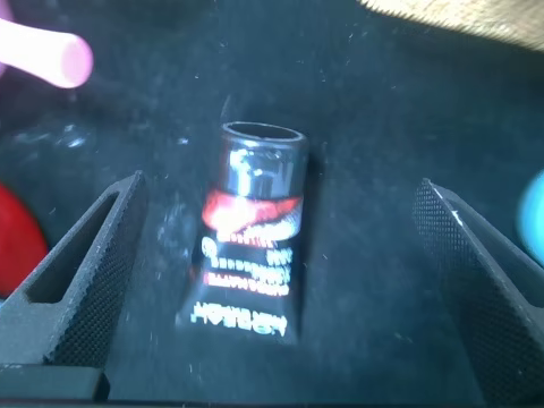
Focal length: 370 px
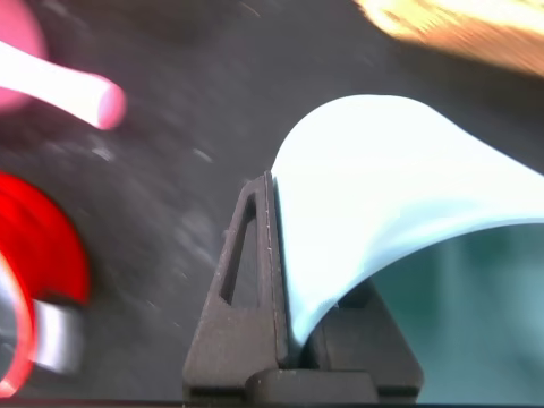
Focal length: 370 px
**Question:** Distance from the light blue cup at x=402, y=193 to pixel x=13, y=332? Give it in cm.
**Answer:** 32.6 centimeters.

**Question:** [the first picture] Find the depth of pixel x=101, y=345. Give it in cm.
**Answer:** 8.7 centimeters.

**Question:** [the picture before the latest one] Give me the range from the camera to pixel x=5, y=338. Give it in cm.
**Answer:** 6.7 centimeters.

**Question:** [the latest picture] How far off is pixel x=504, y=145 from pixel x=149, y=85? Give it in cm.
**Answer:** 21.3 centimeters.

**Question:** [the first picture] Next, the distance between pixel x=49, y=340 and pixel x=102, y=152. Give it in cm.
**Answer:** 17.1 centimeters.

